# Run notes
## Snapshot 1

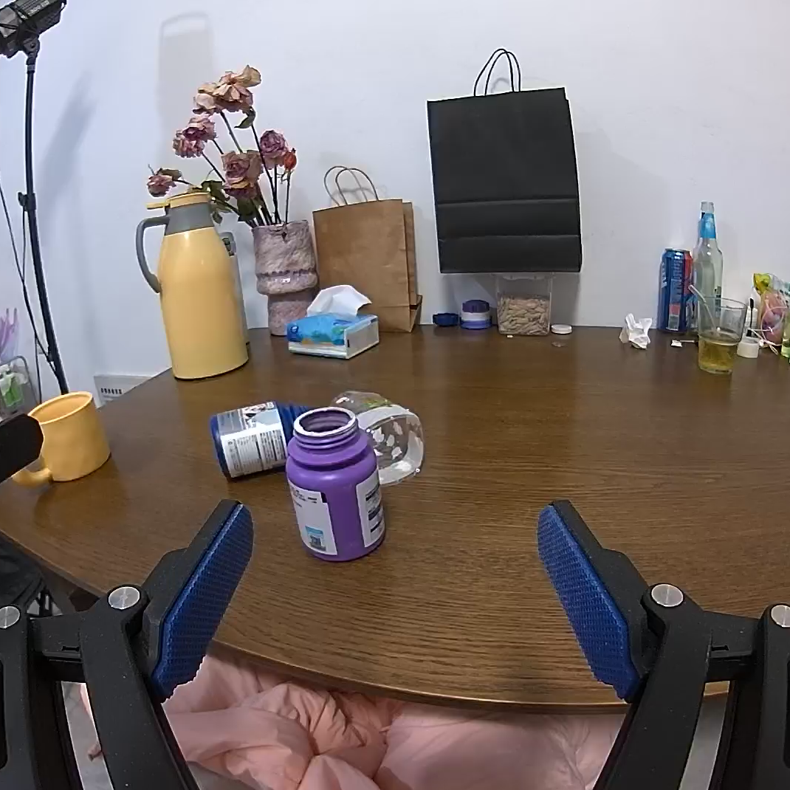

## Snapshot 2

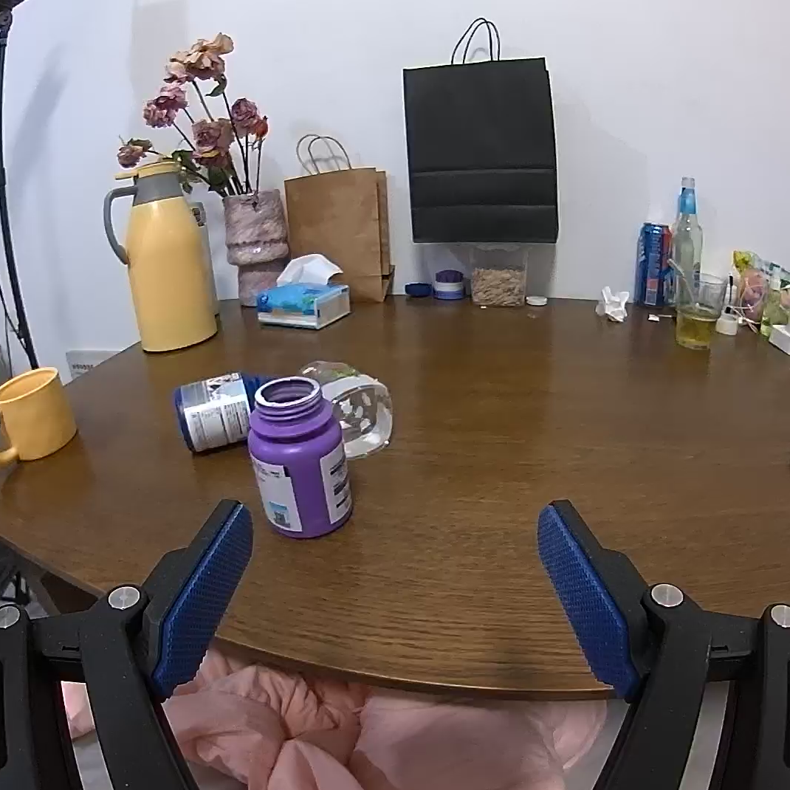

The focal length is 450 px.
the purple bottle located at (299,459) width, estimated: 6 cm
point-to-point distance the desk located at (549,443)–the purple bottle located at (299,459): 22 cm
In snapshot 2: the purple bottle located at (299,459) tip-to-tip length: 11 cm
